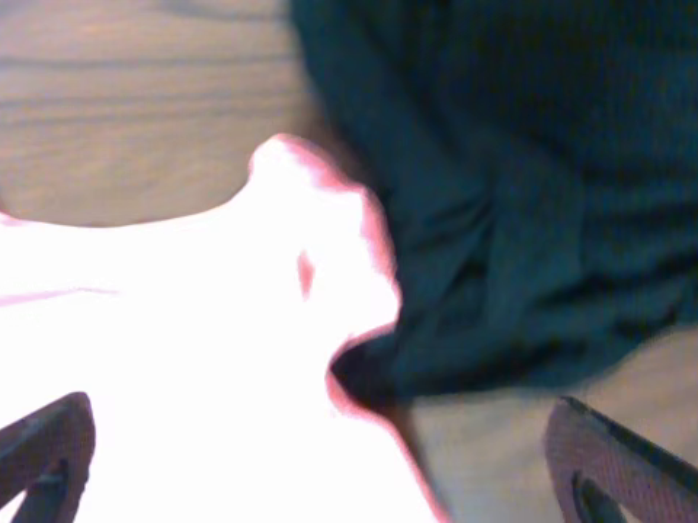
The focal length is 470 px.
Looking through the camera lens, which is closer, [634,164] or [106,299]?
[634,164]

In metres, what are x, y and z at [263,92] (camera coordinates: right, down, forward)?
(-0.043, -0.084, 0.232)

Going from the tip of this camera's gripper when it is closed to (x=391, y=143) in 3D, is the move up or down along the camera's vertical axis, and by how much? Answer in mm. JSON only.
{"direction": "up", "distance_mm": 84}

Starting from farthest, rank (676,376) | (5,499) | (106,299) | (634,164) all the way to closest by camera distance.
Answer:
(106,299) > (676,376) > (634,164) > (5,499)

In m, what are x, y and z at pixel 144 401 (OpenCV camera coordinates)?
(-0.108, 0.074, 0.243)

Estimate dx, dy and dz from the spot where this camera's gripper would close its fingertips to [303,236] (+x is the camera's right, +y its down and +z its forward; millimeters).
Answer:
(-16, -46, 129)

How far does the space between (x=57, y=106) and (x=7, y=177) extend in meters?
0.05

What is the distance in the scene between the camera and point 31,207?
245 millimetres

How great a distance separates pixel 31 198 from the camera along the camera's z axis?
9.65 inches

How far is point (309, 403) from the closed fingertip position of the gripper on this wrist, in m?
0.14

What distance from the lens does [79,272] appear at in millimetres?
243

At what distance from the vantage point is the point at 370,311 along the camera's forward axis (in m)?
0.22

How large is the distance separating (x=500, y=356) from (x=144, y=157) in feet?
0.67

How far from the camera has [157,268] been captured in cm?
24.0

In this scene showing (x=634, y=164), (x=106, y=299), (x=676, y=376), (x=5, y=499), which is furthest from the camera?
(x=106, y=299)

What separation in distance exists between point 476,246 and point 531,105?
0.06 meters

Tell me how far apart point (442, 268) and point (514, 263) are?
0.03 m

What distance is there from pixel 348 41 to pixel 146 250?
5.64 inches

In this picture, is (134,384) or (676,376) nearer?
(676,376)

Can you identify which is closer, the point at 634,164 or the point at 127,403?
the point at 634,164

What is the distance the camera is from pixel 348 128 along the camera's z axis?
0.711 ft

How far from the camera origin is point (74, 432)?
8.6 centimetres

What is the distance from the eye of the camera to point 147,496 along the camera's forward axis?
0.800ft

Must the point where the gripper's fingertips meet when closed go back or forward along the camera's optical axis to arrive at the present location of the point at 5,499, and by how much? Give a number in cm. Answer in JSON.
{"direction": "back", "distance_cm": 2.8}

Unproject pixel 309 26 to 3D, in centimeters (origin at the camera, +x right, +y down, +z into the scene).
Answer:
(-1.8, -10.4, 20.7)

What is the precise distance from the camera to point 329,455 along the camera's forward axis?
23.4cm

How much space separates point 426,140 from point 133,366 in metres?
0.19
